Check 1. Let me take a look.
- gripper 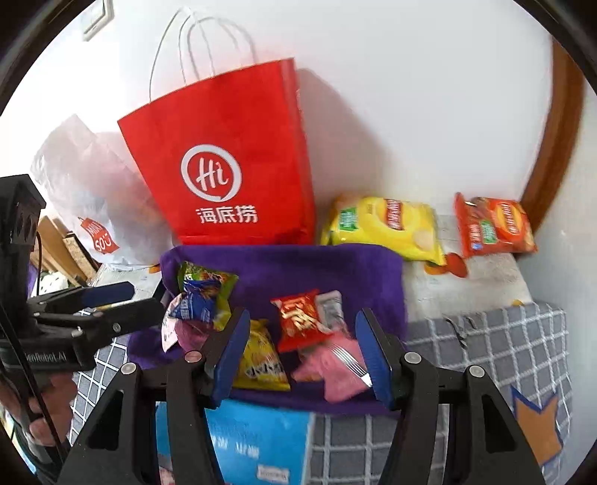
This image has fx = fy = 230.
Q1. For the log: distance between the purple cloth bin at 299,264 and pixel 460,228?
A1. approx. 11.4in

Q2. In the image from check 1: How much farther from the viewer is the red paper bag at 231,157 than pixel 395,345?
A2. approx. 6.1in

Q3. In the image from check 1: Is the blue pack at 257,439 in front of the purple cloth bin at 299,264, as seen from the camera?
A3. yes

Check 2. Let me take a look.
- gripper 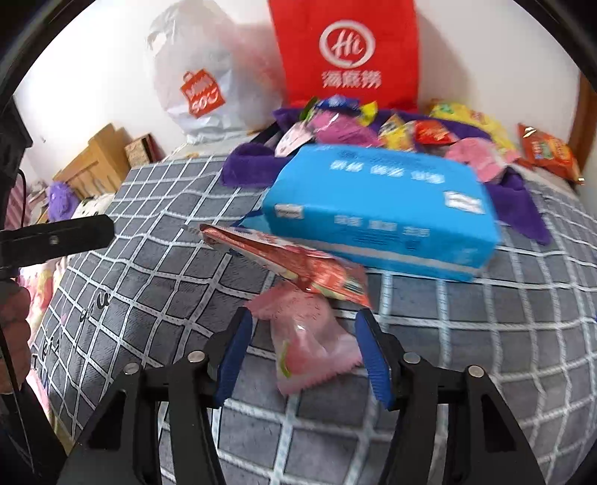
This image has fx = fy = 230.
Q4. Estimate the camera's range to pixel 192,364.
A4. approx. 2.6in

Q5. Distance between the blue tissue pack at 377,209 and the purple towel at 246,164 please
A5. approx. 6.6in

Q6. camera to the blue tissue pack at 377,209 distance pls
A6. approx. 4.9in

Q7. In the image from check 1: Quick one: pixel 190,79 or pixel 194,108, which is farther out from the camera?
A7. pixel 190,79

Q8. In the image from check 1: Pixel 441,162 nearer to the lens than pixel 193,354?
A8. no

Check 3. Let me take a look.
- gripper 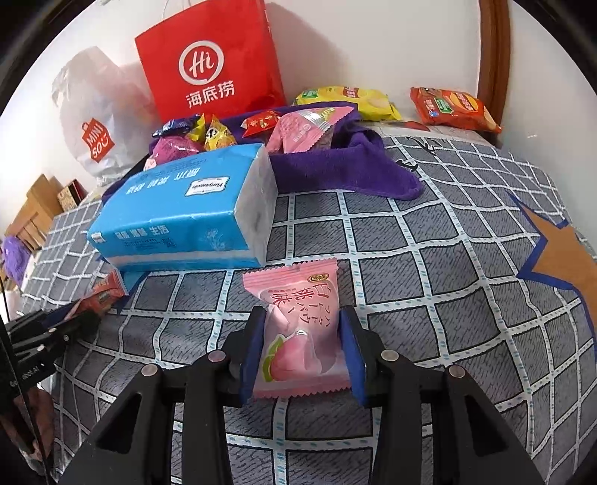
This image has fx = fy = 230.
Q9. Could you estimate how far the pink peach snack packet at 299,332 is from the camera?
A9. approx. 3.9in

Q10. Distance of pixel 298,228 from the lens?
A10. approx. 6.8in

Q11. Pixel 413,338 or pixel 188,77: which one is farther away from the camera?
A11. pixel 188,77

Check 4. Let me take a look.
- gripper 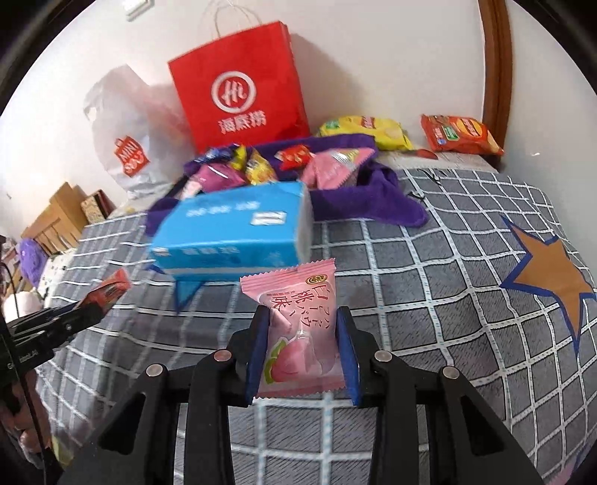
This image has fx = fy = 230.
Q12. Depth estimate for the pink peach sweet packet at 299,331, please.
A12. approx. 3.9in

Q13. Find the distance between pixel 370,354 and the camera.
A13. approx. 3.1in

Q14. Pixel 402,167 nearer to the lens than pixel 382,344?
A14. no

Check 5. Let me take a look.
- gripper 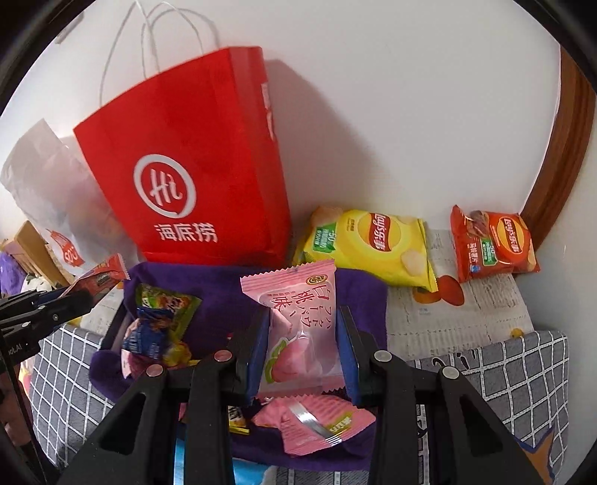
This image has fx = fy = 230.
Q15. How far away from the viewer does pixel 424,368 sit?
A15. approx. 7.7in

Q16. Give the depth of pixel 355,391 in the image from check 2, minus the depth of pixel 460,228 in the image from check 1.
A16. -9.1in

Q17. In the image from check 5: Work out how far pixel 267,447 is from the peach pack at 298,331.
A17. approx. 5.9in

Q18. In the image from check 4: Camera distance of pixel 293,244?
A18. approx. 6.6in

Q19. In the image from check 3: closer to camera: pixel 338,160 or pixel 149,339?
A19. pixel 149,339

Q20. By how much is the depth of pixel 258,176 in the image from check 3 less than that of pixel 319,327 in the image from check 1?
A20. 2.9in

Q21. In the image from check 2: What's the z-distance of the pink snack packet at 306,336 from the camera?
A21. approx. 4.6in

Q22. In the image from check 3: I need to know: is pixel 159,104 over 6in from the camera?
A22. yes

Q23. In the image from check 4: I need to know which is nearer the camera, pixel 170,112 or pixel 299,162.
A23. pixel 299,162

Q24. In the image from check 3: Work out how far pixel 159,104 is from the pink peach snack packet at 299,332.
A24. approx. 18.0in

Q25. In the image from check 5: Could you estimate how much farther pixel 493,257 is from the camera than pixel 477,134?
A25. approx. 1.4in

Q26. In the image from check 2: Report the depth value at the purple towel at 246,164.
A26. approx. 9.2in

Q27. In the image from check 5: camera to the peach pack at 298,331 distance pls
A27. approx. 4.0in

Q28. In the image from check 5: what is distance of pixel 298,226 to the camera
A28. approx. 14.3in

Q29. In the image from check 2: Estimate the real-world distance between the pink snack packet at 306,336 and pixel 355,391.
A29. approx. 1.6in

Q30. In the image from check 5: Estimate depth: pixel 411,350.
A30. approx. 8.6in

